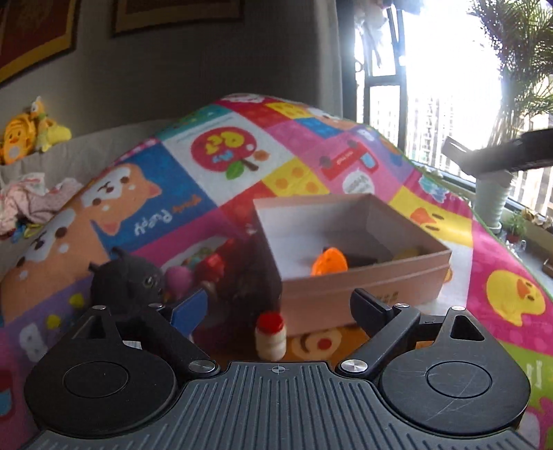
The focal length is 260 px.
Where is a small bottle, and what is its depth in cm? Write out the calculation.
Pixel: (271, 335)
Edge pixels: (254, 336), (286, 336)
Size in the image = 286 - 254 = 32 px
Physical size ~ 2.6 cm
Depth = focal length * physical size / size in the image = 260 * 2.6 / 32 = 21.1 cm
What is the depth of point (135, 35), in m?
0.870
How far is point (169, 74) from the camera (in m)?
1.015
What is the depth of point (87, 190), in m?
0.349
